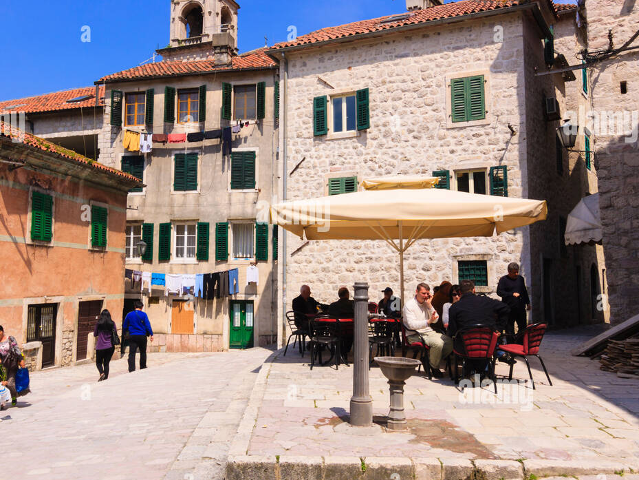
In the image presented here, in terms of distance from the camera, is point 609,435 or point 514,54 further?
point 514,54

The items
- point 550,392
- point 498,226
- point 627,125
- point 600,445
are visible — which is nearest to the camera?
point 600,445

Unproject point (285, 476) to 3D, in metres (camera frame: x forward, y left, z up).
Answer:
(4.37, 0.28, -1.92)

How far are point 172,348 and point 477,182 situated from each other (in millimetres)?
13764

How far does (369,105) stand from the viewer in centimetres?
1814

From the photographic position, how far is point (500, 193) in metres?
16.1

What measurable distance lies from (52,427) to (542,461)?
6.61 meters

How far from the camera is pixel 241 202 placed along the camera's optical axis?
22352 millimetres

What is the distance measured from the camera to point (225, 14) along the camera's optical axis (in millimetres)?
34307

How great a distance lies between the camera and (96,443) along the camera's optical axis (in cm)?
643

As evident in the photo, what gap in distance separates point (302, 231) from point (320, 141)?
9954mm

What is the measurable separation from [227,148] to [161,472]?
1867 centimetres

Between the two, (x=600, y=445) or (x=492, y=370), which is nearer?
(x=600, y=445)

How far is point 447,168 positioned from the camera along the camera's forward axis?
17.0m

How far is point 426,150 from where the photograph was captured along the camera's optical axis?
17.3 meters

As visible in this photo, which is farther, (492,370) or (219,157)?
(219,157)

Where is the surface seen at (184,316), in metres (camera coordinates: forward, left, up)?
(22.46, 5.68, -3.21)

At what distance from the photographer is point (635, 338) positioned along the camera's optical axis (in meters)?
9.76

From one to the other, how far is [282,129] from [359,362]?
14865 millimetres

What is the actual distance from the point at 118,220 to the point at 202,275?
393cm

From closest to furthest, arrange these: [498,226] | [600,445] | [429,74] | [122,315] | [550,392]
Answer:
[600,445], [550,392], [498,226], [429,74], [122,315]

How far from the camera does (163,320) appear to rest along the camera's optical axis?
22508 mm

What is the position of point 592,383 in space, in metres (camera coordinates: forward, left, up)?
(8.08, -3.97, -2.09)
